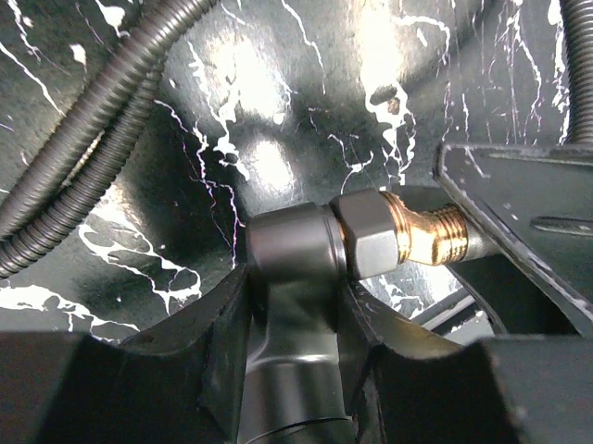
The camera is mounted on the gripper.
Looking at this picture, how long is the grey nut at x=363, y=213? Approximately 2.7 cm.
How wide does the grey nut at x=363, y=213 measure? Approximately 1.5 cm.
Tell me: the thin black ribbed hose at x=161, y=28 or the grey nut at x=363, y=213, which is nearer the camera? The grey nut.
